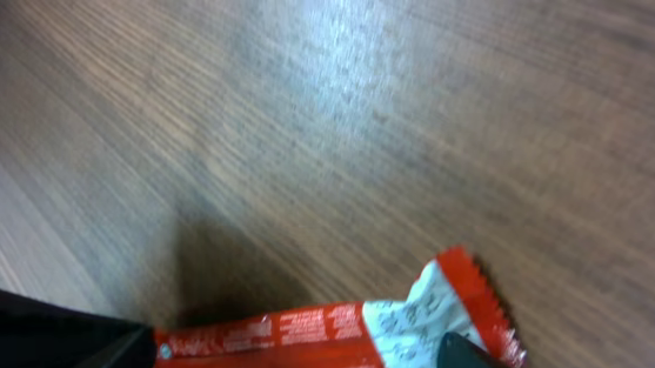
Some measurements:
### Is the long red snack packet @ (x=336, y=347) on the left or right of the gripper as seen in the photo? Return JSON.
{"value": "right"}

